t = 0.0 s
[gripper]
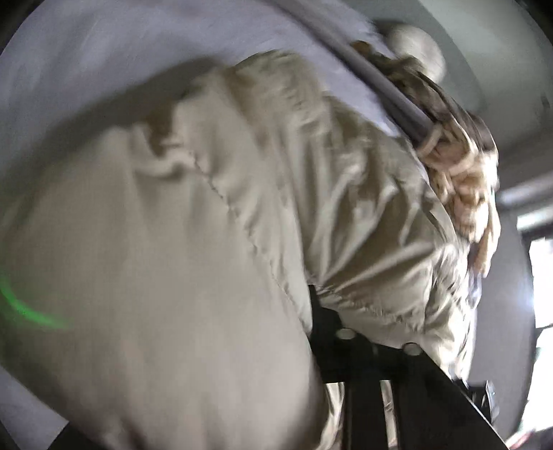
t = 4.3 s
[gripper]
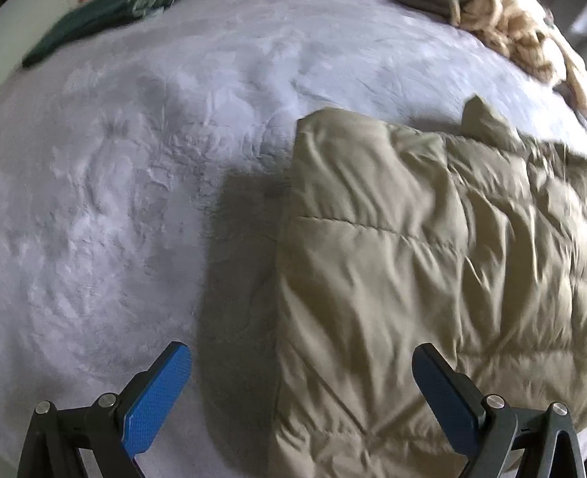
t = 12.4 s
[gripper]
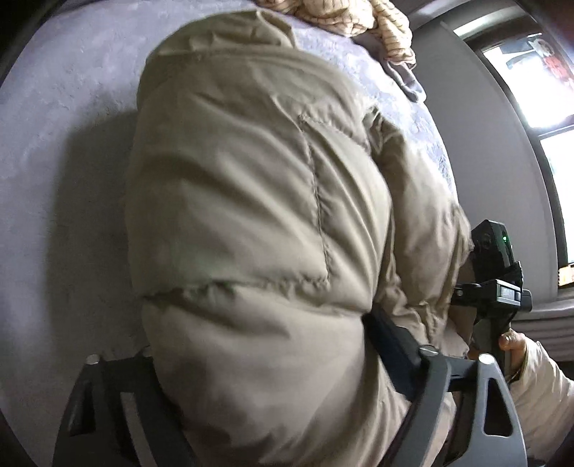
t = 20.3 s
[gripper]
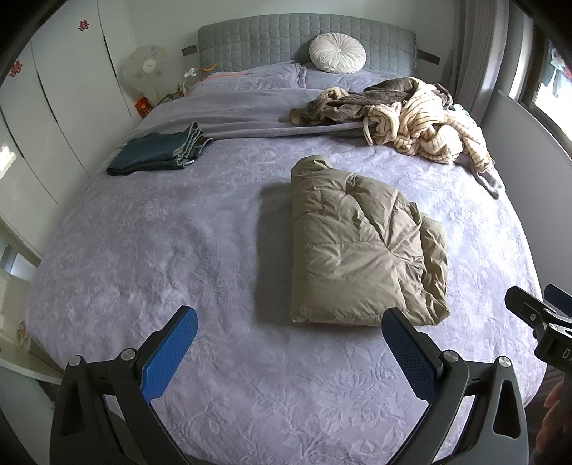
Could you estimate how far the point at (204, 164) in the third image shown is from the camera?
6.2cm from the camera.

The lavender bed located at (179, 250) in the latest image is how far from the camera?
46.2cm.

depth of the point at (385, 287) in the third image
It's 12.2cm away.

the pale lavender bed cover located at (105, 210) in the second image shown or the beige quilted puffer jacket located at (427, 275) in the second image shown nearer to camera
The beige quilted puffer jacket is nearer.

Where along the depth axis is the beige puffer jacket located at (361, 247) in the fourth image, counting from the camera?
It's roughly 34.3cm from the lens.

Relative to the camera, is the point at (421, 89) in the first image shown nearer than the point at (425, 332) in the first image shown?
No

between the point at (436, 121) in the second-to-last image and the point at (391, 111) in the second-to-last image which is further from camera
The point at (436, 121) in the second-to-last image is further.

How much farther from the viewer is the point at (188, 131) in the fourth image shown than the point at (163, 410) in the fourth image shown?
The point at (188, 131) in the fourth image shown sits 39.8cm further back.

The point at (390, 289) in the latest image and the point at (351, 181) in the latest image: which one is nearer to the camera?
That's the point at (390, 289) in the latest image.

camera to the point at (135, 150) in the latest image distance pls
Depth: 67.4cm.

